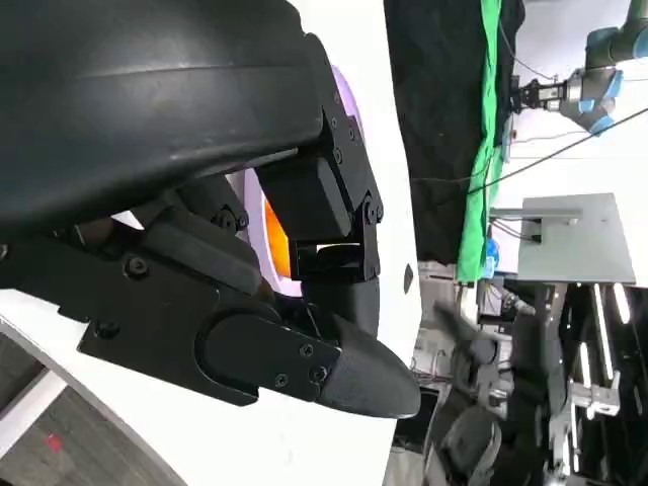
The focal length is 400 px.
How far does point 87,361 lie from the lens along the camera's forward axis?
7.03 inches
